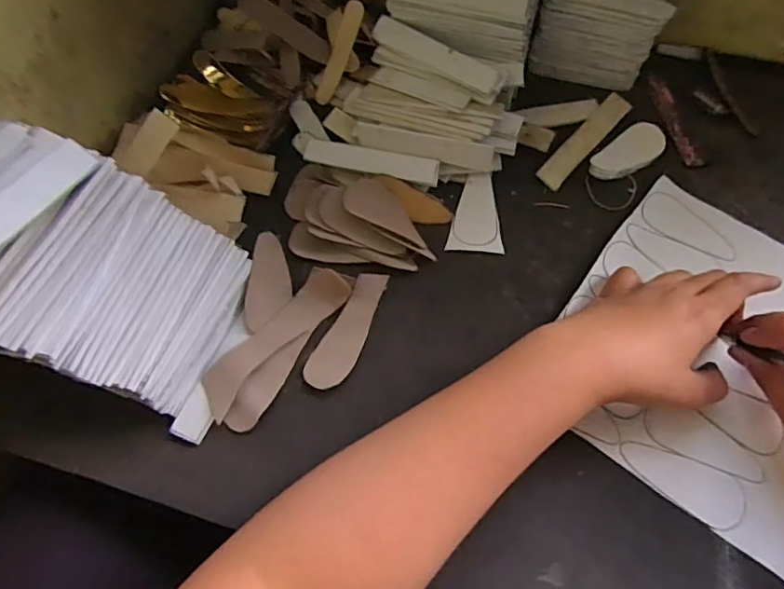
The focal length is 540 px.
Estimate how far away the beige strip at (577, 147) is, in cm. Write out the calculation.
Edge pixels: (623, 98), (544, 184)
Physical size ≈ 9.6 cm
Size in pixels = √((623 − 544)² + (184 − 98)²) = 117 px
Distance = focal length × physical size ÷ size in pixels = 540 × 9.6 ÷ 117 = 44.3 cm
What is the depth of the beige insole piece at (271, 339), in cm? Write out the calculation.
Edge pixels: (208, 405), (343, 276)
Physical size ≈ 12.7 cm
Size in pixels = √((343 − 208)² + (405 − 276)²) = 187 px
Distance = focal length × physical size ÷ size in pixels = 540 × 12.7 ÷ 187 = 36.7 cm
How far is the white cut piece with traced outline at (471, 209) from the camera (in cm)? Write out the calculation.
Edge pixels: (474, 174), (474, 251)
Physical size ≈ 5.9 cm
Size in pixels = 251 − 174 = 77 px
Distance = focal length × physical size ÷ size in pixels = 540 × 5.9 ÷ 77 = 41.4 cm
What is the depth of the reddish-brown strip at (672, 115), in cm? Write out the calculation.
Edge pixels: (650, 73), (696, 168)
Physical size ≈ 8.9 cm
Size in pixels = √((696 − 650)² + (168 − 73)²) = 106 px
Distance = focal length × physical size ÷ size in pixels = 540 × 8.9 ÷ 106 = 45.3 cm
